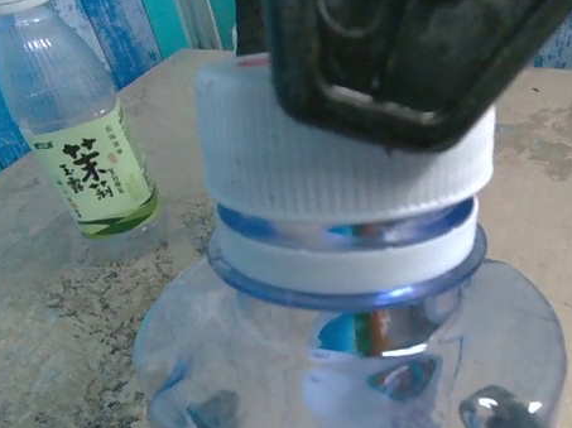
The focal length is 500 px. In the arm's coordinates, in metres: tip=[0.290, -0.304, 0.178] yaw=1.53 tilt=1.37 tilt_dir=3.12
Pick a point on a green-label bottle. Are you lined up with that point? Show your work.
Green-label bottle: pixel (85, 134)
Where the gripper would land, going straight down: below the picture
Offset right in the picture ≈ -0.179 m
Offset up in the picture ≈ 0.226 m
Picture right, in the arm's axes = (cos(yaw), sin(yaw)) = (cos(1.53), sin(1.53)) = (0.041, 0.999)
Picture up, in the arm's axes = (-sin(yaw), cos(yaw)) = (-0.999, 0.041)
Move = offset right × picture right + offset up × picture up = -0.179 × (0.041, 0.999) + 0.226 × (-0.999, 0.041) = (-0.233, -0.170) m
New position = tip + move = (0.290, -0.304) + (-0.233, -0.170) = (0.057, -0.474) m
Length of the move = √((-0.233)² + (-0.170)²) = 0.288 m
Lined up (within 0.02 m)? 0.288 ≥ 0.02, so no
